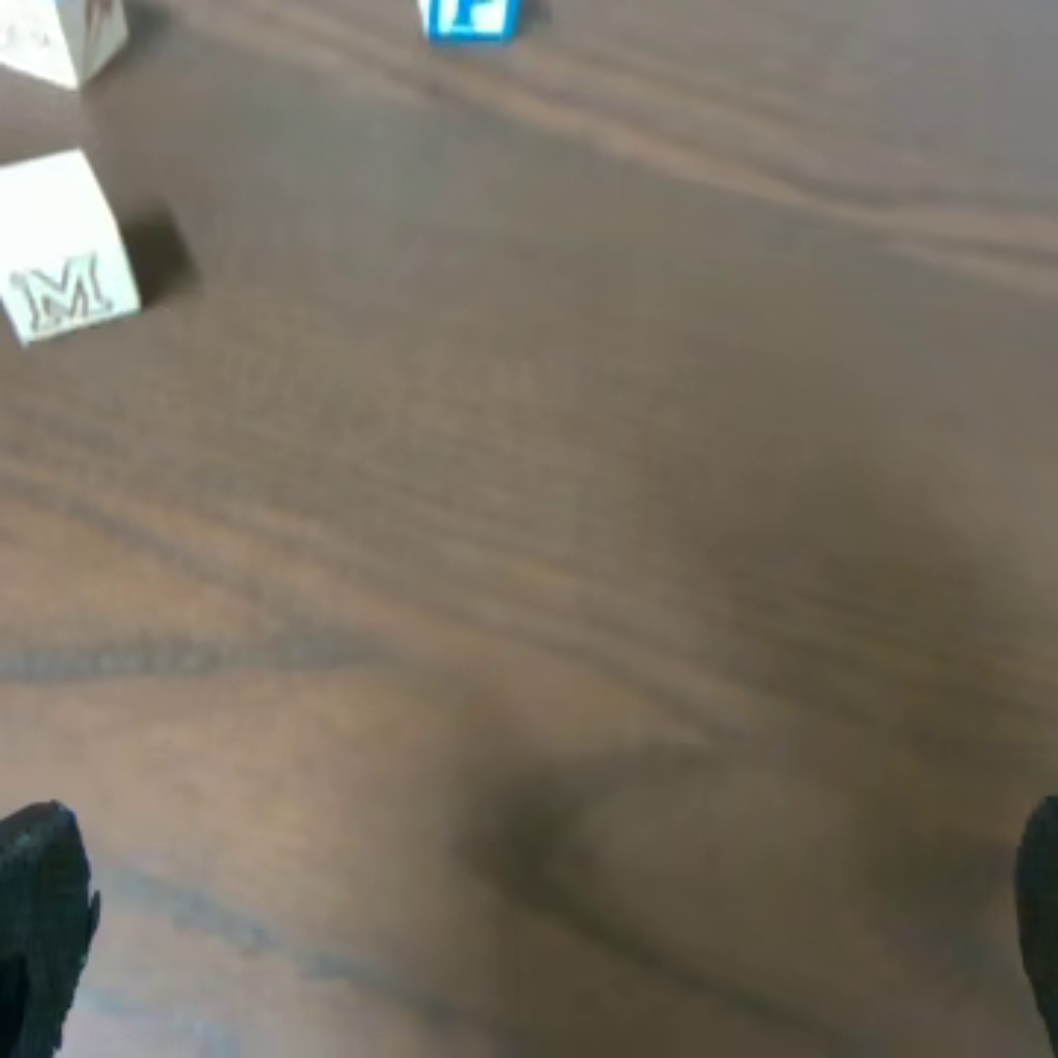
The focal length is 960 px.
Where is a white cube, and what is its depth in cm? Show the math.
Location: (48, 236)
Endpoints: (21, 163), (76, 328)
Span in the image = √((76 − 21)² + (328 − 163)²) = 174 px
Real span ≈ 4.0 cm
Distance = focal length × real span / span in the image = 960 × 4.0 / 174 = 22.1 cm
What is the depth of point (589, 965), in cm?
19.3
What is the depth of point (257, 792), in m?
0.199
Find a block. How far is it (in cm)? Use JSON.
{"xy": [39, 45], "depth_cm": 27.2}
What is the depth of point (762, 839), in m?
0.210
